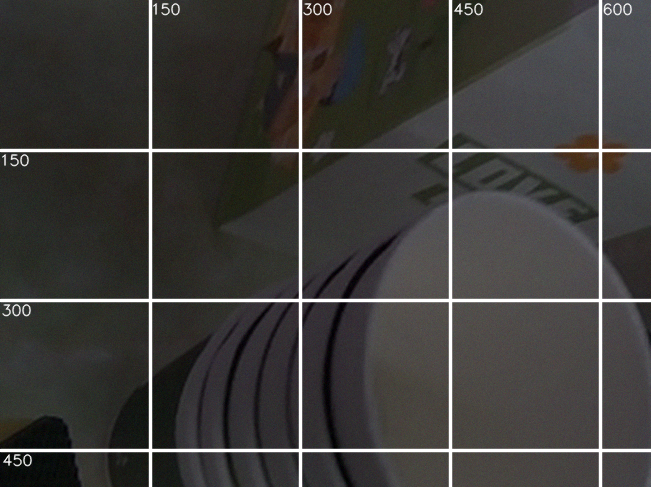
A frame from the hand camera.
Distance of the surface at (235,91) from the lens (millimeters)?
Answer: Around 403 millimetres.
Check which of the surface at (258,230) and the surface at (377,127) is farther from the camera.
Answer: Looks like the surface at (258,230).
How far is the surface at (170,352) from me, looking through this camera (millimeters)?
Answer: Around 356 millimetres.
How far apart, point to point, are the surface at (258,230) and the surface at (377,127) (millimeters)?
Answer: I get 103 millimetres.
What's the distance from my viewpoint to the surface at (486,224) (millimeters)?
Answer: Roughly 206 millimetres from the viewpoint.
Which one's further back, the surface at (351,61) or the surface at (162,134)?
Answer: The surface at (162,134), by depth.
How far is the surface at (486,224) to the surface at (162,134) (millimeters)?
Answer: About 209 millimetres.
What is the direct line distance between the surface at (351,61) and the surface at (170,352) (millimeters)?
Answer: About 136 millimetres, straight-line.
